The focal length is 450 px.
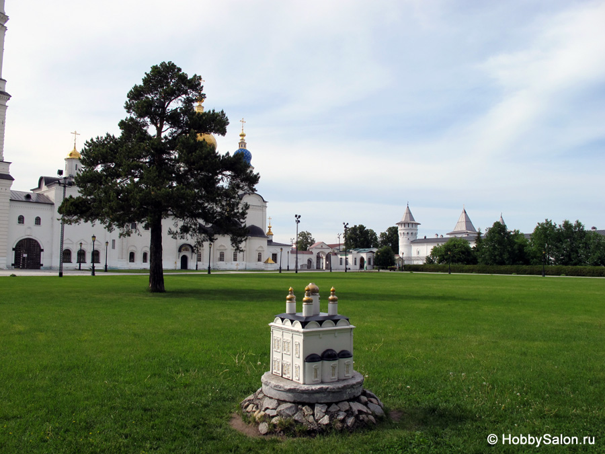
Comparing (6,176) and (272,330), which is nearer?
(272,330)

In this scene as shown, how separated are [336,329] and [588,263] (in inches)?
3191

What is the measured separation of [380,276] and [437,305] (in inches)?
1237

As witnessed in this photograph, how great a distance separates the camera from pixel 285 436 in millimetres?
4797

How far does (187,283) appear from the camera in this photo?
2942cm

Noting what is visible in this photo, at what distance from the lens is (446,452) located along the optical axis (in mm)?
4398

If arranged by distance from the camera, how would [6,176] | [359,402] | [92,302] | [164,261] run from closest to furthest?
[359,402], [92,302], [6,176], [164,261]

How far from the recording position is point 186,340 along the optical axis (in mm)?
9555

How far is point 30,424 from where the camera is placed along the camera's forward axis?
4.93m

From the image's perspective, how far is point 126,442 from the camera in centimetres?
458

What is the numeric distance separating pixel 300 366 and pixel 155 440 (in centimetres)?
171

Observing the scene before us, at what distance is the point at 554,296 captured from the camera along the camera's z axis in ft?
71.7

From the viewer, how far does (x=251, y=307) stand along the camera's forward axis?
51.8ft

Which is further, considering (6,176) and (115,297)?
(6,176)

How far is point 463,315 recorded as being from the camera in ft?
46.0

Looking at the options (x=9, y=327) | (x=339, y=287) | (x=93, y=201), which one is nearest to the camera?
(x=9, y=327)

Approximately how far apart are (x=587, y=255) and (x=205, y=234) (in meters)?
72.6

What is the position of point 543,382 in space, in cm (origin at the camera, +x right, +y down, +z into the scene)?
(357, 230, 665)

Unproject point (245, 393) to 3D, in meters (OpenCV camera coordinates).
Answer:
(-0.78, 2.29, 6.18)

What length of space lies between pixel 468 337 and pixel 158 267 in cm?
1589

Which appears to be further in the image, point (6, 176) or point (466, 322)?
point (6, 176)

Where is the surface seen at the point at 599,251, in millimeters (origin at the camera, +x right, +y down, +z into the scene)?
(47384, 3962, 71562)

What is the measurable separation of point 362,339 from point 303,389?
5.08 meters
